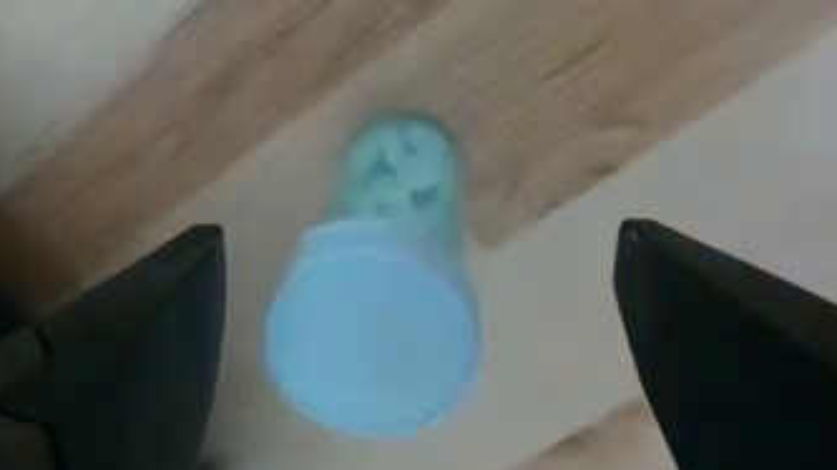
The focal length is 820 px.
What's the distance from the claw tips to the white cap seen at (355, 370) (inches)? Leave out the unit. 0.8
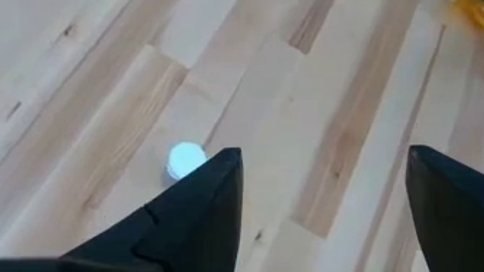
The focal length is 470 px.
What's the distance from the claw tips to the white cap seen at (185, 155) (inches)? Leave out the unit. 9.1
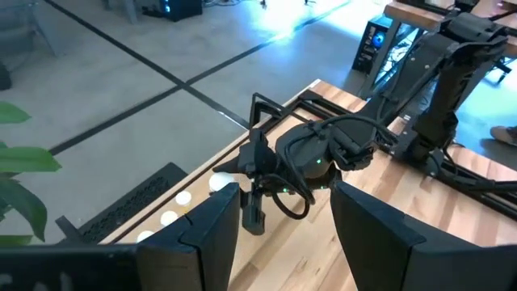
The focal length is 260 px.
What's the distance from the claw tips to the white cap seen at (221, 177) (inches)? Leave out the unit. 14.9
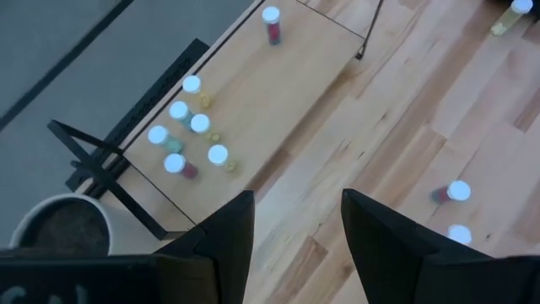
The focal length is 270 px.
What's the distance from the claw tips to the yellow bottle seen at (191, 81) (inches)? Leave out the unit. 13.3
